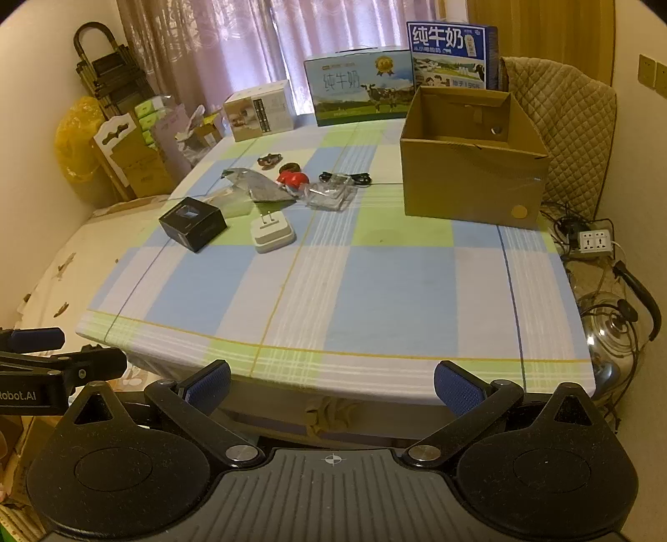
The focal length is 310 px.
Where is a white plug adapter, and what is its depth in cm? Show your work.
Position in the image: (272, 233)
Opposite edges: (252, 238), (289, 225)
Apparent size = sqrt((289 - 252)**2 + (238 - 225)**2) = 39 px
Actual size ~ 5.9 cm
Depth = focal length * actual size / apparent size = 310 * 5.9 / 39 = 46.9 cm
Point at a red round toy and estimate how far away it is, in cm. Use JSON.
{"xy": [292, 179], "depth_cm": 54.2}
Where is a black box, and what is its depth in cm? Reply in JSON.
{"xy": [192, 224], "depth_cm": 48.8}
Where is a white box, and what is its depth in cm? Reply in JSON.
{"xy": [261, 111], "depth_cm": 74.9}
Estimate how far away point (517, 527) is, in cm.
3.2
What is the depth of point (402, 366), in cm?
31.1
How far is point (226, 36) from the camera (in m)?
1.27
